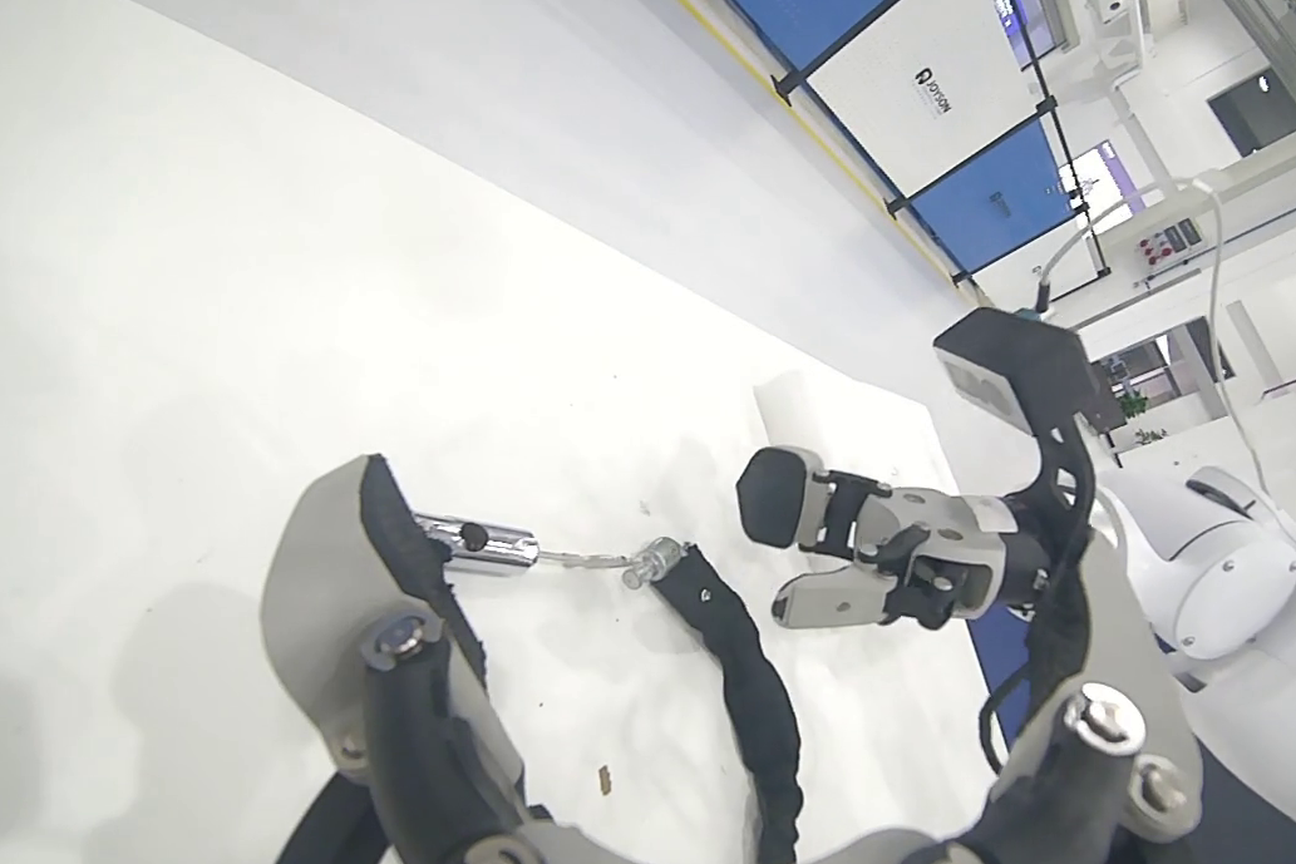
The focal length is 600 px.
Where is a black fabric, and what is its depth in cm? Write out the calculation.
Pixel: (752, 690)
Endpoints: (687, 548), (796, 843)
Span in pixels = √((796 − 687)² + (843 − 548)²) = 314 px
Physical span ≈ 15.6 cm
Depth = focal length × physical span ÷ span in pixels = 600 × 15.6 ÷ 314 = 29.8 cm
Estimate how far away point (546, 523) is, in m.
0.269
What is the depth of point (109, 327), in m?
0.166
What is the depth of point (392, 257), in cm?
25.4
